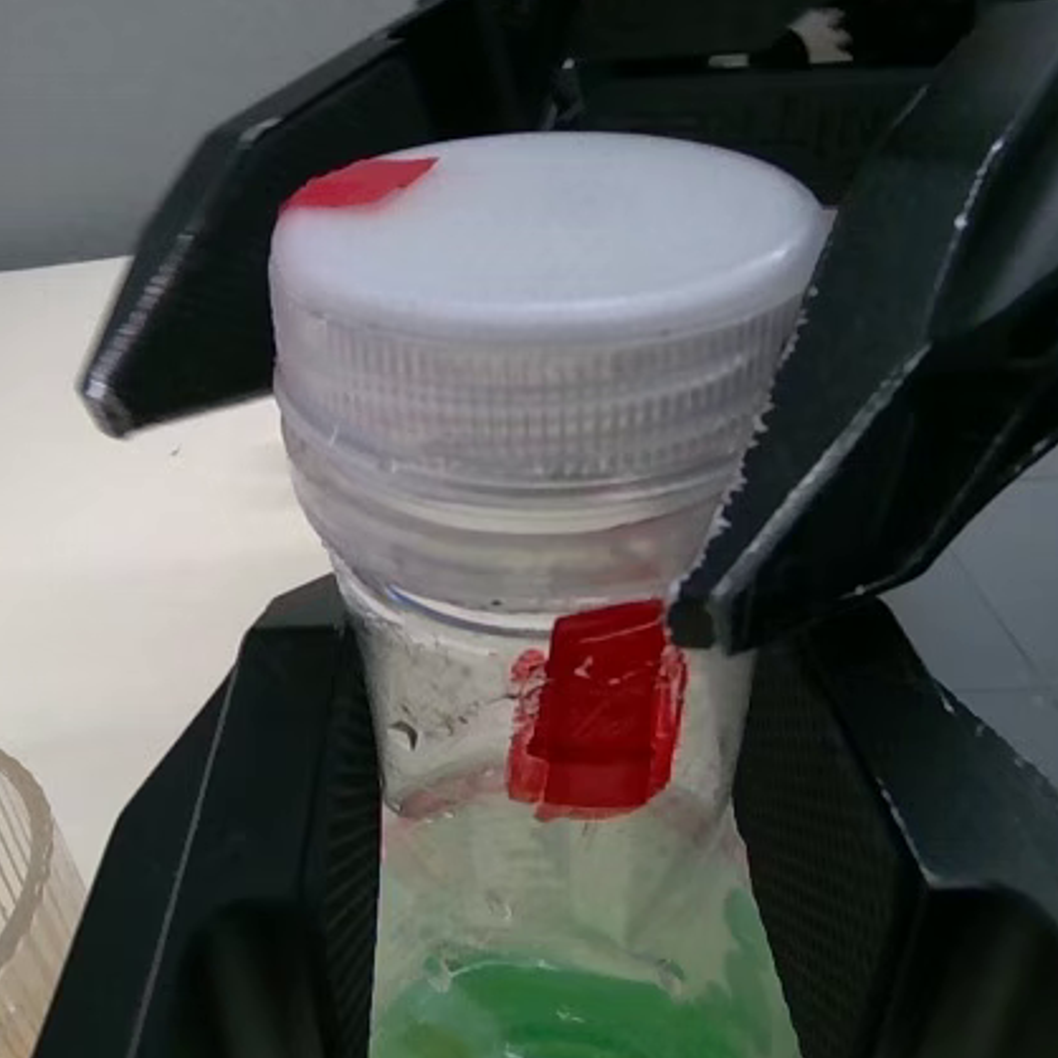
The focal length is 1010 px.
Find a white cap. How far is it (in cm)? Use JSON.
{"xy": [535, 327], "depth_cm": 5.5}
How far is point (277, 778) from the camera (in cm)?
6.4
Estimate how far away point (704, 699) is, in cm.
7.2
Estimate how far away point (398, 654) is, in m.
0.071
